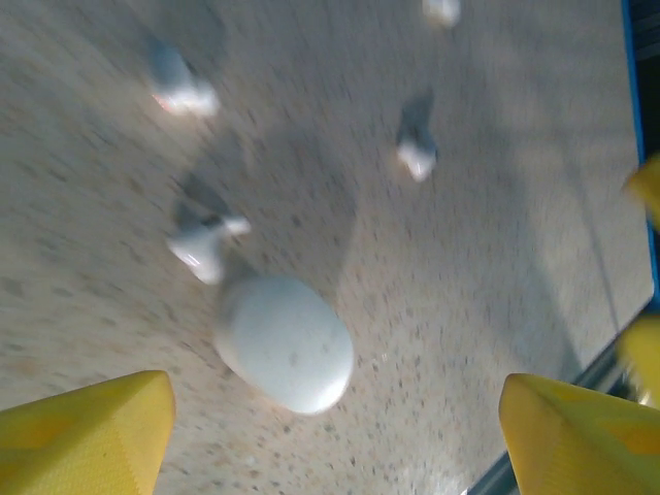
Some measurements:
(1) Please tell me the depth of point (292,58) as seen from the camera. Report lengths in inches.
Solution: It's 7.3 in away.
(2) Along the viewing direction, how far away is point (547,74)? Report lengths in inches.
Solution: Roughly 14.0 in from the viewpoint.
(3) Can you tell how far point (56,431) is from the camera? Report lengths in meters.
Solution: Roughly 0.064 m from the viewpoint.
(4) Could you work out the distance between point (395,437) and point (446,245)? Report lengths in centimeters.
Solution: Just about 11.5 cm.
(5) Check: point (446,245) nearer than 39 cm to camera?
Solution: yes
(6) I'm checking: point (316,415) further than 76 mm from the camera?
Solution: yes
